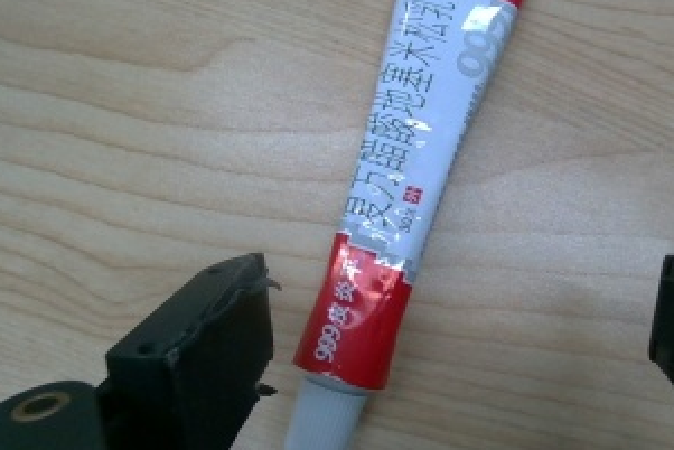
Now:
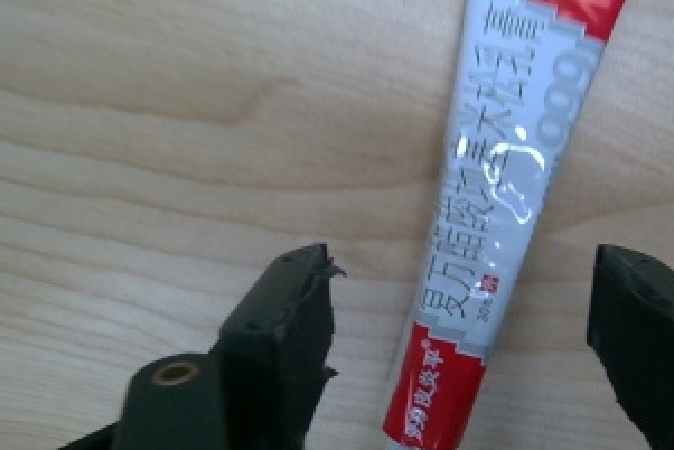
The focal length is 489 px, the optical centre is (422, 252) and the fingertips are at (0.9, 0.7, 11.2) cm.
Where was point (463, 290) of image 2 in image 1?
[385, 199]
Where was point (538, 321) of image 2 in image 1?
[475, 274]
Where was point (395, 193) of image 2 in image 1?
[332, 137]
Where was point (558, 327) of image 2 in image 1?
[497, 283]
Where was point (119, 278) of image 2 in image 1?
[49, 212]
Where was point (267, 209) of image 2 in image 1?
[210, 148]
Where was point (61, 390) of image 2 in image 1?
out of view
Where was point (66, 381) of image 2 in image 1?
out of view
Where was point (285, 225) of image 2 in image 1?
[225, 164]
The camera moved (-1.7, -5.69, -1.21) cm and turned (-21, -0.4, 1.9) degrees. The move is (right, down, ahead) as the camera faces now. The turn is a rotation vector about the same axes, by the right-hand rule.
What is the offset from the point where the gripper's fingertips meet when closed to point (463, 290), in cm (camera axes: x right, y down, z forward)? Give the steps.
Match in image 1: (385, 199)
Lens distortion: small
Without the rotation = (385, 199) rotated by (21, 0.4, -1.9) degrees = (379, 2)
Parallax in y = 2 - 290 = -288 px
Pixels from centre = 2 - 252 = -250 px
Depth = (focal length * move down - pixels from centre * move ahead) / parallax = (489 * (-5.69) - (-250) * (-1.21)) / (-288) = (-2782.41 - 302.5) / (-288) = -3084.91 / (-288) = 10.7 cm
Right of the camera = (x - centre x) * depth / focal length = (463 - 422) * 10.7 / 489 = 0.9 cm
Down from the camera = (y - centre y) * depth / focal length = (290 - 252) * 10.7 / 489 = 0.8 cm
Offset = (right, down, depth) - fingertips = (0.9, 0.8, 10.7) - (0.9, 0.7, 11.2) = (0.0, 0.1, -0.5) cm
Between the fingers? yes
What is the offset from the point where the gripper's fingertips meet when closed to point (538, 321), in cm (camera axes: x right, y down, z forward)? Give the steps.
Match in image 1: (475, 274)
Lens distortion: small
Without the rotation = (475, 274) rotated by (21, 0.4, -1.9) degrees = (479, 87)
Parallax in y = 87 - 321 = -234 px
Pixels from centre = 87 - 252 = -165 px
Depth = (focal length * move down - pixels from centre * move ahead) / parallax = (489 * (-5.69) - (-165) * (-1.21)) / (-234) = (-2782.41 - 199.65) / (-234) = -2982.06 / (-234) = 12.7 cm
Right of the camera = (x - centre x) * depth / focal length = (538 - 422) * 12.7 / 489 = 3.0 cm
Down from the camera = (y - centre y) * depth / focal length = (321 - 252) * 12.7 / 489 = 1.8 cm
Offset = (right, down, depth) - fingertips = (3.0, 1.8, 12.7) - (0.9, 0.7, 11.2) = (2.1, 1.1, 1.5) cm
Between the fingers? maybe
